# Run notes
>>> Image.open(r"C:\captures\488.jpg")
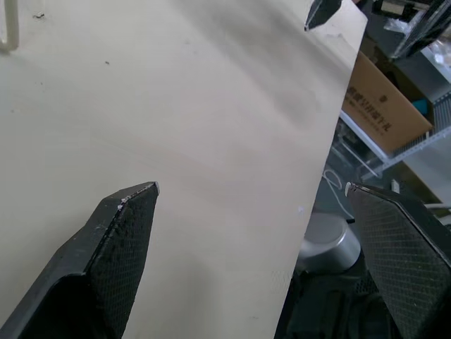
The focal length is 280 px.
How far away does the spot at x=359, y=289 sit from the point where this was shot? 299 mm
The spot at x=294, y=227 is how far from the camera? 163 mm
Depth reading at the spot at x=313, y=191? 193 mm
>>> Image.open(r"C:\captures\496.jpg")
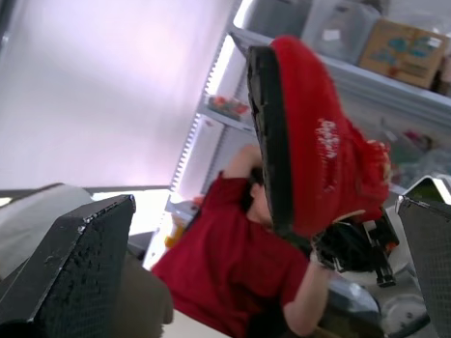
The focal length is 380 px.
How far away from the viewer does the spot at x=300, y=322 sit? 1048 mm
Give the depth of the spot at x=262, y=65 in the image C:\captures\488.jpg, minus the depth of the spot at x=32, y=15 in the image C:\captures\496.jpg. -766 mm
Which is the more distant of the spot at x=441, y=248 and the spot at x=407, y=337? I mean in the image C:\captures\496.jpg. the spot at x=407, y=337
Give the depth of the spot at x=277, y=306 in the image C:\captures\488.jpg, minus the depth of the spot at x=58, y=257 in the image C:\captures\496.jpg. 64 mm
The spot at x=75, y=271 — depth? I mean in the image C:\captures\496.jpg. 68 mm
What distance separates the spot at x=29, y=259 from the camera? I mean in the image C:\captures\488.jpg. 86 mm
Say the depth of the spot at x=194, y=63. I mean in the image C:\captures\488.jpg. 194 mm
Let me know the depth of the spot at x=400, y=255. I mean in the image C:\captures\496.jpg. 281 mm
